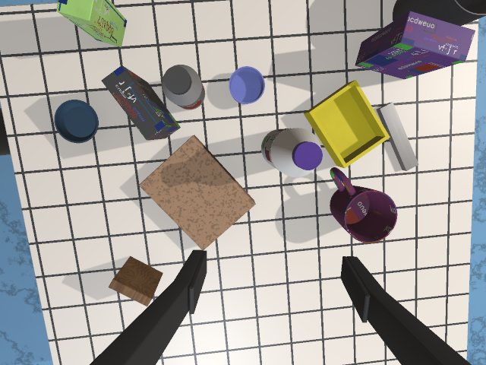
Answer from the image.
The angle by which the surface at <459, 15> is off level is 89°.
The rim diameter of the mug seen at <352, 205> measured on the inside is 2.9 inches.
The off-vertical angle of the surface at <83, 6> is 90°.
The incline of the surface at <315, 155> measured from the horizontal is 0°.
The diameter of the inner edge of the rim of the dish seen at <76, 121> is 2.3 inches.
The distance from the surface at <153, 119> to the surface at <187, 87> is 2.1 inches.
